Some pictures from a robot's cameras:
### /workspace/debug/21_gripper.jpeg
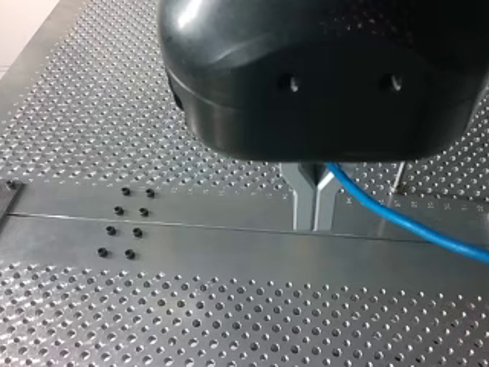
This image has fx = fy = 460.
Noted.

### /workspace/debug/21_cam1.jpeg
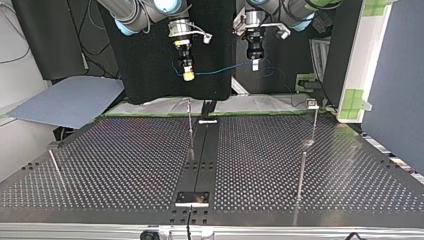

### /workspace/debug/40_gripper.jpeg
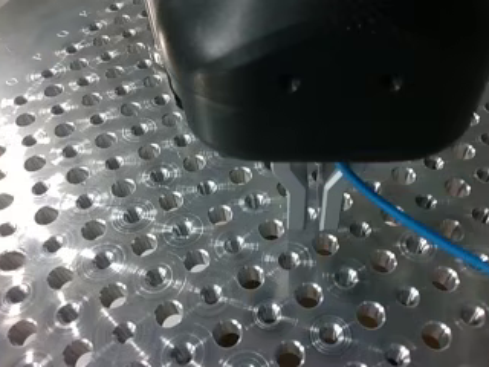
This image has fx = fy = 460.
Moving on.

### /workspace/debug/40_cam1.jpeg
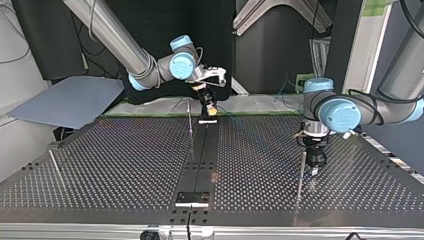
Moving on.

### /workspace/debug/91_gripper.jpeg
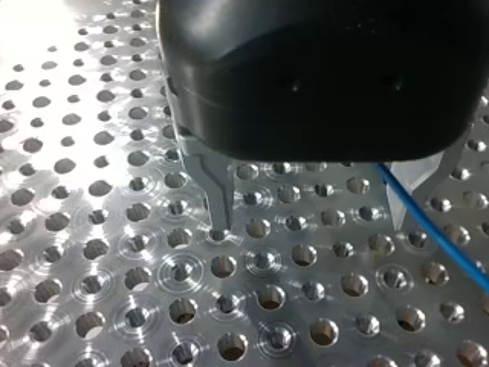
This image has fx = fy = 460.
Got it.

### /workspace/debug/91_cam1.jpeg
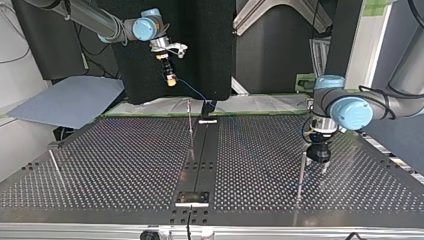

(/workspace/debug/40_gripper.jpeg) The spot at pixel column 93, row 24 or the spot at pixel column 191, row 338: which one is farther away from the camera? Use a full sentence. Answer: As for the spot at pixel column 93, row 24 and the spot at pixel column 191, row 338, the farther away is the spot at pixel column 93, row 24.
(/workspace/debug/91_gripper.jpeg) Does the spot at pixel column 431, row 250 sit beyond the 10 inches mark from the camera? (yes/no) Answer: No.
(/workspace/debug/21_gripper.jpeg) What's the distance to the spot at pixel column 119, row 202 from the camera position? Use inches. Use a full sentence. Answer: From the lens, the spot at pixel column 119, row 202 is about 23 inches away.
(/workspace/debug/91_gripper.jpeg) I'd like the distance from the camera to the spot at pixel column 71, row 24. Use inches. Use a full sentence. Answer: The distance from the camera to the spot at pixel column 71, row 24 is 10 inches.
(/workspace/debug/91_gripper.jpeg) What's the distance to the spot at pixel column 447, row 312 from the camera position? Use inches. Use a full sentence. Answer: The spot at pixel column 447, row 312 appears at a camera distance of 6 inches.
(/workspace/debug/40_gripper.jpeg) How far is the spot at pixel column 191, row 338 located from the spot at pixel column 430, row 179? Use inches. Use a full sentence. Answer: A straight line from the spot at pixel column 191, row 338 to the spot at pixel column 430, row 179 would be 4 inches long.
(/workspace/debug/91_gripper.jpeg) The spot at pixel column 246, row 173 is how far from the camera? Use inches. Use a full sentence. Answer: The camera is separated from the spot at pixel column 246, row 173 by 7 inches.
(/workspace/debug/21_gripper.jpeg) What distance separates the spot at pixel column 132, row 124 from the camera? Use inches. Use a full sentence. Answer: The photo places the spot at pixel column 132, row 124 at a depth of 27 inches.
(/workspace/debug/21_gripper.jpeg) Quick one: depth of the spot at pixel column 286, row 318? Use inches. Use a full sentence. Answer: Relative to the camera, the spot at pixel column 286, row 318 sits at a depth of 18 inches.
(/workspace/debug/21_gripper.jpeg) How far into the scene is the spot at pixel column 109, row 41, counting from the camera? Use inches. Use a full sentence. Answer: Looking through the camera, the spot at pixel column 109, row 41 is about 32 inches away.
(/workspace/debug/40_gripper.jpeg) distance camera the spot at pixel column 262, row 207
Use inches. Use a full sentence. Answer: In camera coordinates, the spot at pixel column 262, row 207 has a depth of 7 inches.
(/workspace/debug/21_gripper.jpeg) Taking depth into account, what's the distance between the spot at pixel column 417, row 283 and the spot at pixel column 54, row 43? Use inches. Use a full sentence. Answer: The direct distance between the spot at pixel column 417, row 283 and the spot at pixel column 54, row 43 works out to 27 inches.
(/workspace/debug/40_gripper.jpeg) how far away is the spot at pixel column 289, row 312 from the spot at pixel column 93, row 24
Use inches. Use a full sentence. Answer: The spot at pixel column 93, row 24 and the spot at pixel column 289, row 312 are 8 inches apart.
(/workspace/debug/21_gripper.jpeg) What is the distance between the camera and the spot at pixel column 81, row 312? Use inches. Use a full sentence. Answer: The scene depth at the spot at pixel column 81, row 312 is 19 inches.
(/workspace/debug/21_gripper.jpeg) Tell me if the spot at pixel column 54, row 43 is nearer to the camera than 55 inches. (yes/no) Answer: Yes.
